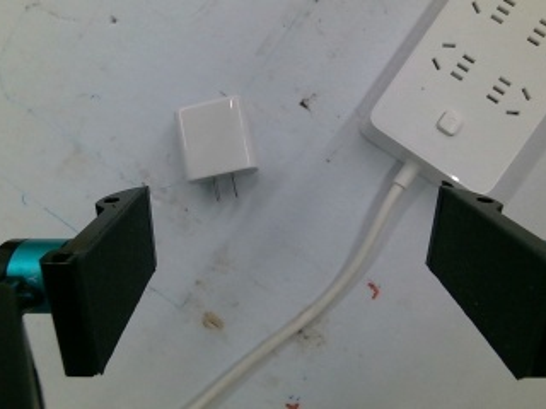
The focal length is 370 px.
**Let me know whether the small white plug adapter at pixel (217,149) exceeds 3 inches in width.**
no

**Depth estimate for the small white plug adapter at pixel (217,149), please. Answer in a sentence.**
The range from the camera to the small white plug adapter at pixel (217,149) is 23.4 centimeters.

